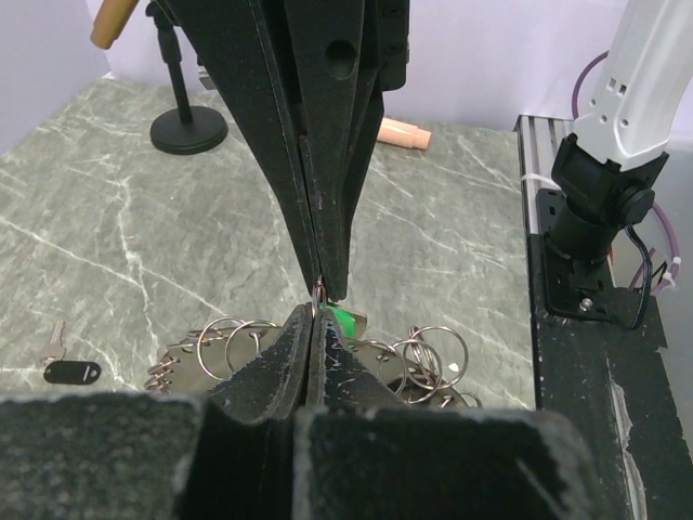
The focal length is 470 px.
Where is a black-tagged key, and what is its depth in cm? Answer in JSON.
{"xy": [64, 373], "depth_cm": 41.9}
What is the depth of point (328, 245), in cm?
15.0
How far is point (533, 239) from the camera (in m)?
0.542
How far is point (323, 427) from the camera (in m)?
0.033
